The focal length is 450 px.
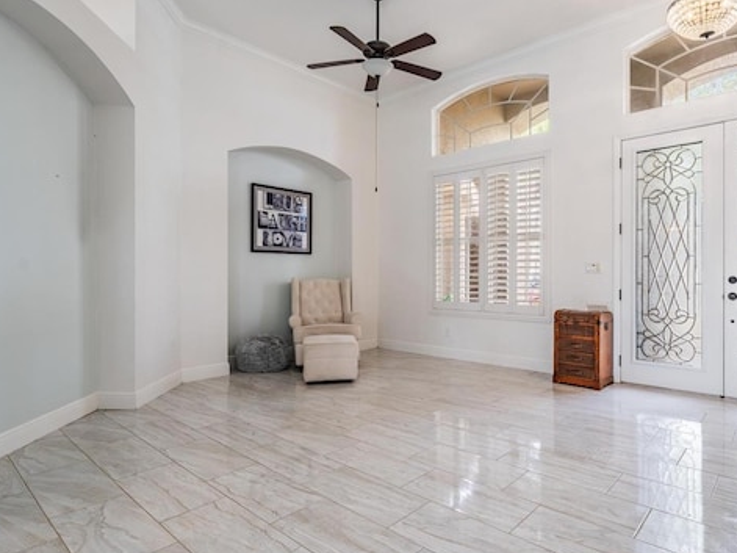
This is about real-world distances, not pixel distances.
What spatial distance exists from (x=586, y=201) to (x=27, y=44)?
4.98 m

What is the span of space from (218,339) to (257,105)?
2817 mm

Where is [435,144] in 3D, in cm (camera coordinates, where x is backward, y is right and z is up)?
(-637, 98, 185)

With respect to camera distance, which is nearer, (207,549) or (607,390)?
(207,549)

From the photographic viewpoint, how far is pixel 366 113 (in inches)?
274

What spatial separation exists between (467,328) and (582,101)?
3007mm

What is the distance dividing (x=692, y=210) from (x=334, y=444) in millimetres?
3917

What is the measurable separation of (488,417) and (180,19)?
4.99 meters

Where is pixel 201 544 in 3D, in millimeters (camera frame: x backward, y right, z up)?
(-1955, -708, -1150)

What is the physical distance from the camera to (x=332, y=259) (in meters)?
6.93

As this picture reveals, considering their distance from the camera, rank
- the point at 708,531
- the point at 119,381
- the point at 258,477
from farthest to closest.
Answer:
the point at 119,381
the point at 258,477
the point at 708,531

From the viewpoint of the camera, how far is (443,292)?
6181 mm

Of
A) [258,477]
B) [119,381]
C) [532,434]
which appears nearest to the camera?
[258,477]

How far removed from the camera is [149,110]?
4.33 meters

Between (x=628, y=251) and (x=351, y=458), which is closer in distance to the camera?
(x=351, y=458)

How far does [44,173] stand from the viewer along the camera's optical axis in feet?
11.5

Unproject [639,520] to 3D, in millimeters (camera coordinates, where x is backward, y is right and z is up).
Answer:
(-1941, 1264, -1138)

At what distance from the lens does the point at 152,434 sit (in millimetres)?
3383

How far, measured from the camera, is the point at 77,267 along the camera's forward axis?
386cm

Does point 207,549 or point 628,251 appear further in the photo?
point 628,251

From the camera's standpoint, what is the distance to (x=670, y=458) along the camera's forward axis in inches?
103

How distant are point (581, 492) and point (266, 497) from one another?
1654 millimetres

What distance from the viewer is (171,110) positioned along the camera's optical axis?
4780 millimetres
